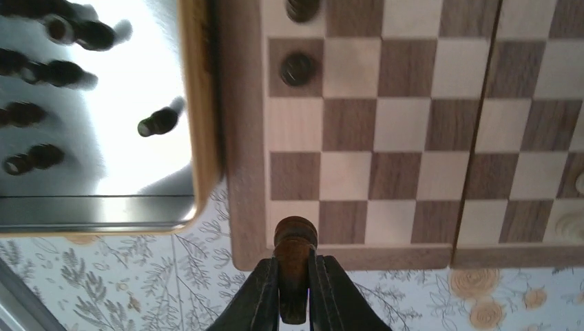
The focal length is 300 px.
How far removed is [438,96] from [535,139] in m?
0.067

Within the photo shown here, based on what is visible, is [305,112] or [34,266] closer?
[305,112]

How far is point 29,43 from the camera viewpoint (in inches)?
6.73

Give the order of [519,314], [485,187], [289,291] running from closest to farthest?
[289,291] → [485,187] → [519,314]

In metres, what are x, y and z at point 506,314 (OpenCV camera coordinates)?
(0.177, 0.121, 0.243)

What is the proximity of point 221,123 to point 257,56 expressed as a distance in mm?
46

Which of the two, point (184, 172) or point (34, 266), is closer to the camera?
point (184, 172)

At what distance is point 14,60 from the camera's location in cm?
16.8

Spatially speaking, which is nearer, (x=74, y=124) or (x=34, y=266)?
(x=74, y=124)

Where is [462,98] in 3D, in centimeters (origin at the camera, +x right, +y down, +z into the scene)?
(9.5, -3.9, 16.4)

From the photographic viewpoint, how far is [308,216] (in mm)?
185

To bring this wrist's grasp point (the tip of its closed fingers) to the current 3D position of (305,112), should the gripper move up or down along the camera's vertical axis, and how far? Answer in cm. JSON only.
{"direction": "up", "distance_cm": 6.5}

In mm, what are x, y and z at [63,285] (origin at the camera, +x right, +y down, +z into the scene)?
(-178, 91, 227)

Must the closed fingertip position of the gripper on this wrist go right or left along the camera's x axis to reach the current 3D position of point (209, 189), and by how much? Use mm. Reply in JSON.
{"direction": "left", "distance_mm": 47}

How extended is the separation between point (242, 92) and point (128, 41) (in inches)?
2.99

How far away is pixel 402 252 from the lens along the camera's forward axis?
0.635 feet

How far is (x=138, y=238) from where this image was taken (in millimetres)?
216

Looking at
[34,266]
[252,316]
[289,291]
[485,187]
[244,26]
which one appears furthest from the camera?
[34,266]

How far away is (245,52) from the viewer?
0.156 m

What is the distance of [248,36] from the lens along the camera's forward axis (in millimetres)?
154

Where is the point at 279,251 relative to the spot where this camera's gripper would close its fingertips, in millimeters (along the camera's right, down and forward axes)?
(-7, -6, 4)

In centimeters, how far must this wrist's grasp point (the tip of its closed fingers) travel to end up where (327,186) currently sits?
8.9

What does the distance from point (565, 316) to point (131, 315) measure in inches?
14.08

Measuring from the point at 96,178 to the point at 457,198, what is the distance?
23.4 cm

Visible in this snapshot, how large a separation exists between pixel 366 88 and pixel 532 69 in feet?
0.300

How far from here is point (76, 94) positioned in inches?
7.07

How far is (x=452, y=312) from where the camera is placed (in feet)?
0.792
